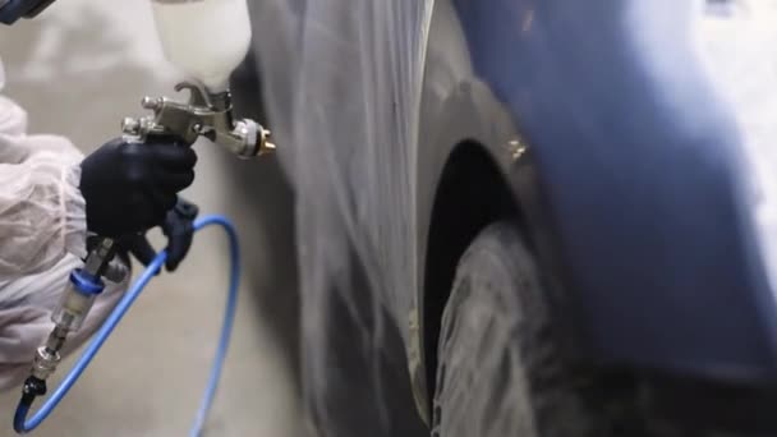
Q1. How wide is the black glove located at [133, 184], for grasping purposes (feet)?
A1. 0.3

